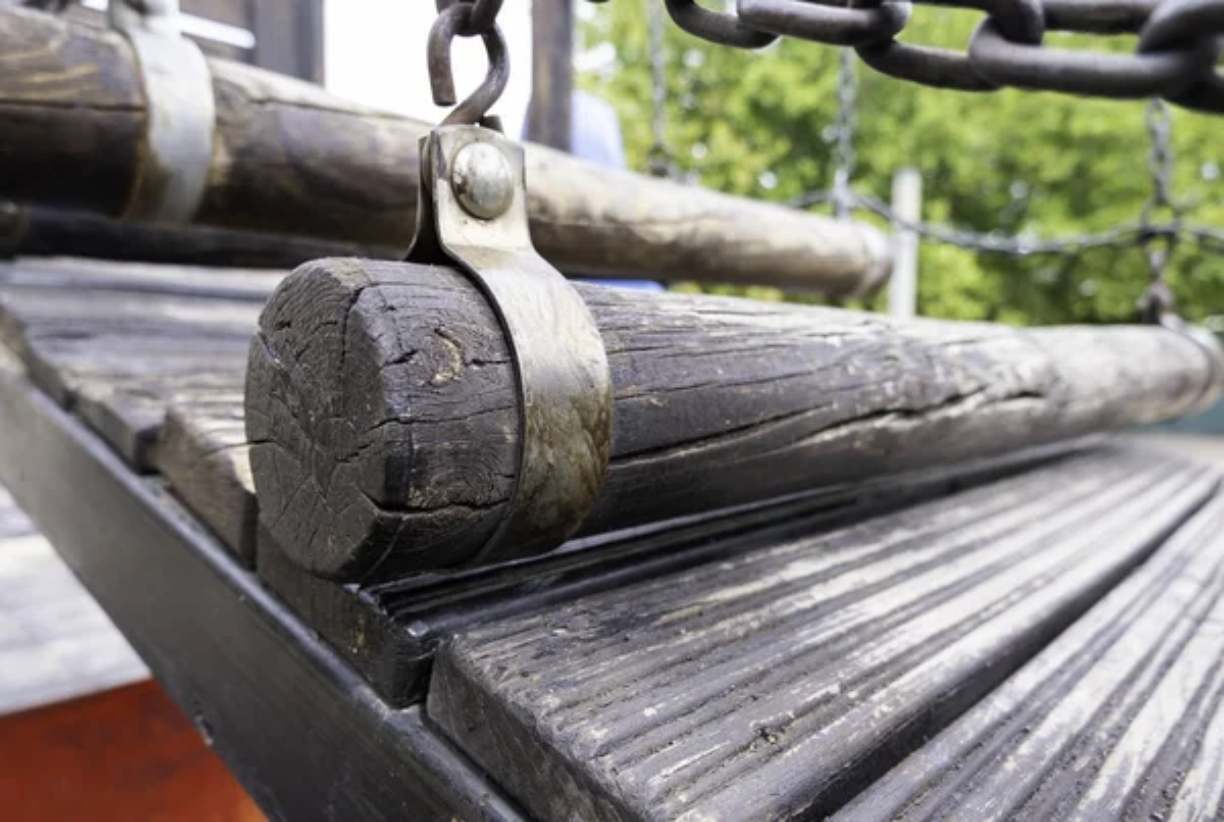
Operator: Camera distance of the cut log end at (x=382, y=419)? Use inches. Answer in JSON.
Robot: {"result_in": 15.0}
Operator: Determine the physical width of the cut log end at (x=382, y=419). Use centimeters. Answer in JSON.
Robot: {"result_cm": 9.4}
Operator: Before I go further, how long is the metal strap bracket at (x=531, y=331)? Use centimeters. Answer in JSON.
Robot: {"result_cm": 13.2}
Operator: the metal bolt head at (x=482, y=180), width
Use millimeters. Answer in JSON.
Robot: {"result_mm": 25}
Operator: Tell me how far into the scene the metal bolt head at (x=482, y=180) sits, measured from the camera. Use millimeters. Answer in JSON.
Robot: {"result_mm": 426}
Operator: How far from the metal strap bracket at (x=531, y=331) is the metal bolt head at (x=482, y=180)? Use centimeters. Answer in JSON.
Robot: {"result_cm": 5.5}
